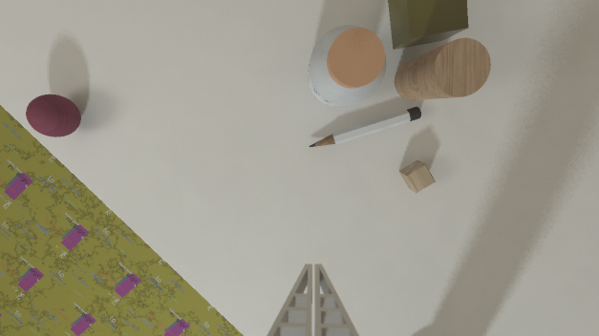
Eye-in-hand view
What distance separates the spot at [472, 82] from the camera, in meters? 0.181
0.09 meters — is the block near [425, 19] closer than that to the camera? No
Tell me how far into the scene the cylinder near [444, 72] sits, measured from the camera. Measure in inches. 7.1
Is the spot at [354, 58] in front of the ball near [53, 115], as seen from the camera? Yes
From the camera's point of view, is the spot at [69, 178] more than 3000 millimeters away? No
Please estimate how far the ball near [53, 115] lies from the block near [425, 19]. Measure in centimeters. 29.3
